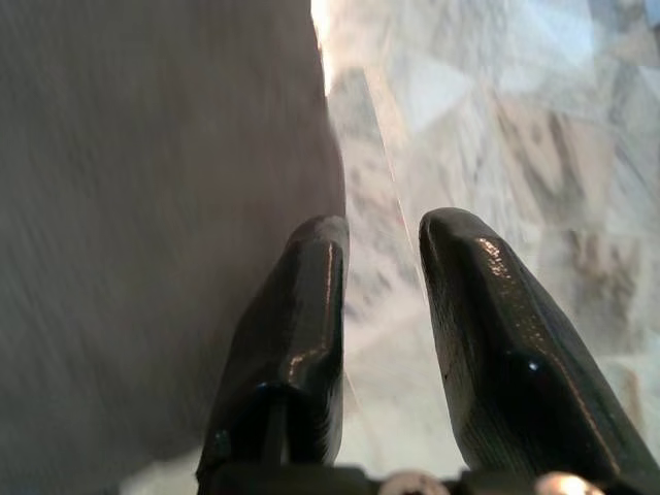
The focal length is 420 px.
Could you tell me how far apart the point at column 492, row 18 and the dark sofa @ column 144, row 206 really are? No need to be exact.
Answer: About 47 inches.
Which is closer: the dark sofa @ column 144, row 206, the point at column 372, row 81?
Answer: The dark sofa @ column 144, row 206.
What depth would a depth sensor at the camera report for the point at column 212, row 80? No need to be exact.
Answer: About 6 inches.
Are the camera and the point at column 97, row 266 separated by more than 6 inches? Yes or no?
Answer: No.
